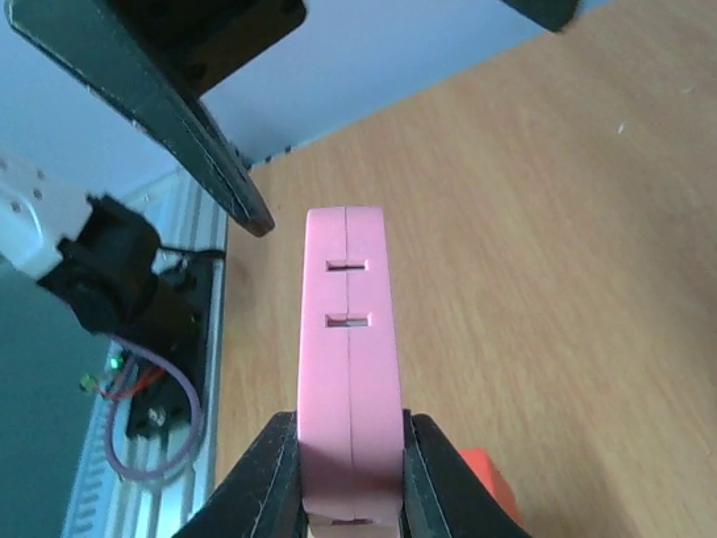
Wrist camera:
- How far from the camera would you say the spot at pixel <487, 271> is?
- 40.2 cm
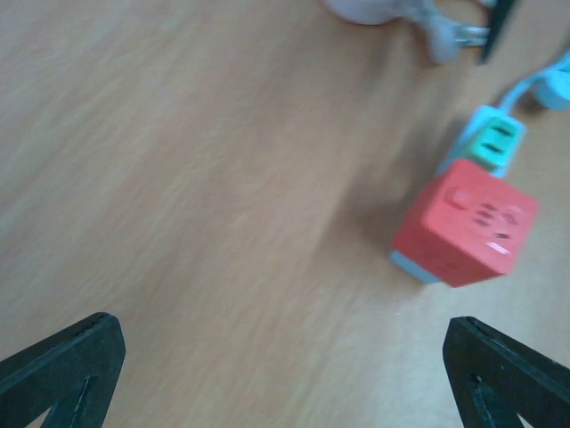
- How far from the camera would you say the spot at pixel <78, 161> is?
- 30.8 cm
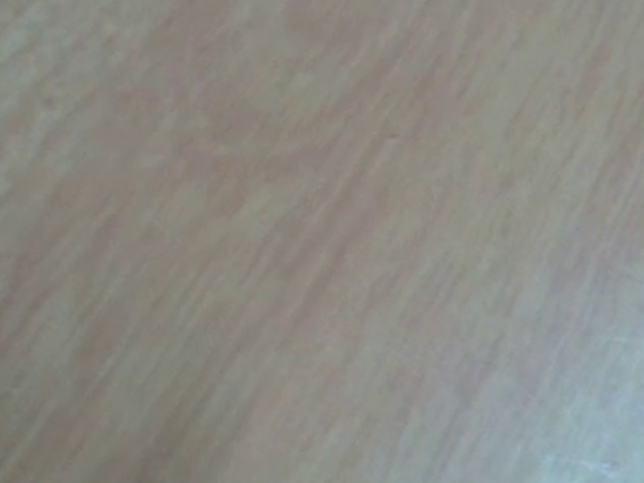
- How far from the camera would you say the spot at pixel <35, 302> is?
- 16.6 cm
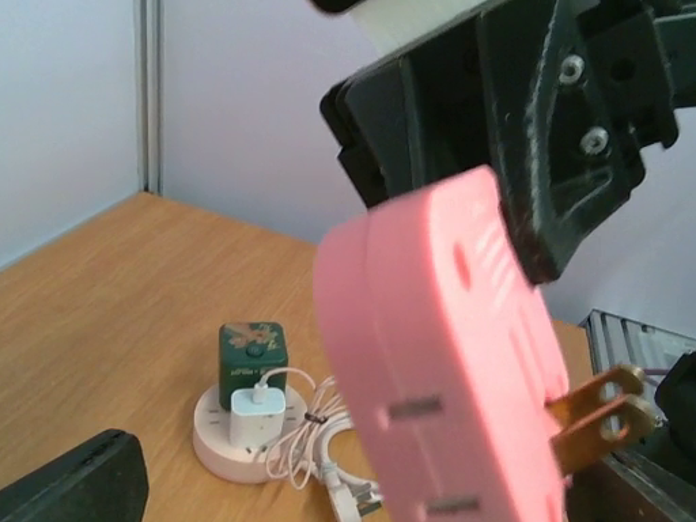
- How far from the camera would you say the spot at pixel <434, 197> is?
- 6.7 cm
